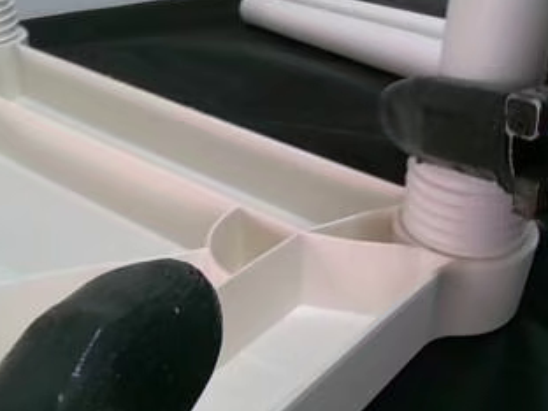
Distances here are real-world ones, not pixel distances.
Between the spot at pixel (232, 176) and the spot at pixel (230, 269), the distance is 6.1 cm.
A string stretched from the spot at pixel (50, 230) to the spot at pixel (21, 69) would measure 14.9 cm.
From the lens, the spot at pixel (230, 269) is about 27.1 cm away.
The spot at pixel (232, 176) lies at roughly 32.0 cm from the camera.
The camera is separated from the spot at pixel (21, 69) by 41.6 cm.
The vector from the spot at pixel (266, 283) to the spot at pixel (462, 118) has a length of 8.7 cm.
Depth-wise, of the spot at pixel (462, 118) and the spot at pixel (266, 283), the nearer is the spot at pixel (462, 118).
From where the picture was taken, the spot at pixel (50, 230) is about 30.4 cm away.
